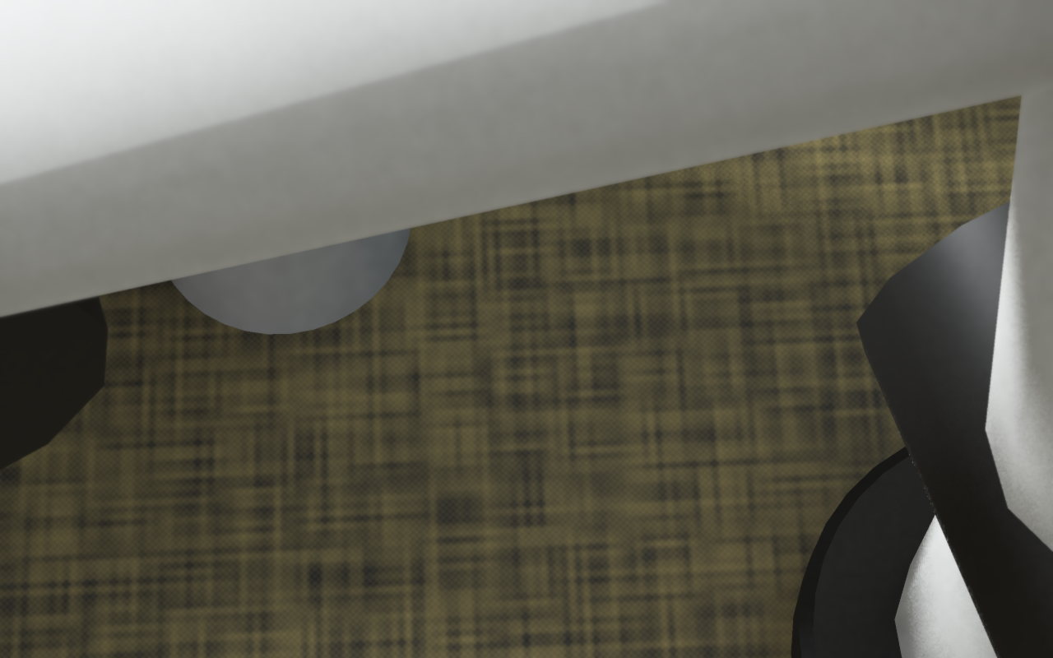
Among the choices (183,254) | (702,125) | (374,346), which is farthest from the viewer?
(374,346)

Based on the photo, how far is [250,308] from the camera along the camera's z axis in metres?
0.73

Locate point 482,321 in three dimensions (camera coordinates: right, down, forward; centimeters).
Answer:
(-1.5, -0.3, 74.7)

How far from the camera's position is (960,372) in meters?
0.50

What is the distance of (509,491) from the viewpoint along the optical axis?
724 mm

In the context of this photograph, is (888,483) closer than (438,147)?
No

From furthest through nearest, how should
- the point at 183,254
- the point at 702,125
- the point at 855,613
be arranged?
1. the point at 855,613
2. the point at 183,254
3. the point at 702,125

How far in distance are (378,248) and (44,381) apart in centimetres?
34.0

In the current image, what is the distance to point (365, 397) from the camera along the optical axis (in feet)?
2.42

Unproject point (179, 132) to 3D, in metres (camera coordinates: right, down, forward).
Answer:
(-0.045, -0.025, 0.283)

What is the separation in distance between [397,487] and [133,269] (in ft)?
1.33

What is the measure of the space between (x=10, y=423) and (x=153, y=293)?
0.35 meters

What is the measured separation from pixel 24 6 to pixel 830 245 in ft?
1.63

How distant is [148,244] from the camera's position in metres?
0.31

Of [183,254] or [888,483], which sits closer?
[183,254]

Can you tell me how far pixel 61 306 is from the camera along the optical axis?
1.202 ft

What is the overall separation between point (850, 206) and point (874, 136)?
0.093 ft

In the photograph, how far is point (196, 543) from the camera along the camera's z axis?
2.362 feet

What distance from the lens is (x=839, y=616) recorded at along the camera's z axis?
2.198ft

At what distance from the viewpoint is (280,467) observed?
0.73 metres

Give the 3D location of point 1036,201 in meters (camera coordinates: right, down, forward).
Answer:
(0.079, -0.020, 0.341)

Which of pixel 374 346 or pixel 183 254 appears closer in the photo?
pixel 183 254

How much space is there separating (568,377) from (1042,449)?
32.3cm
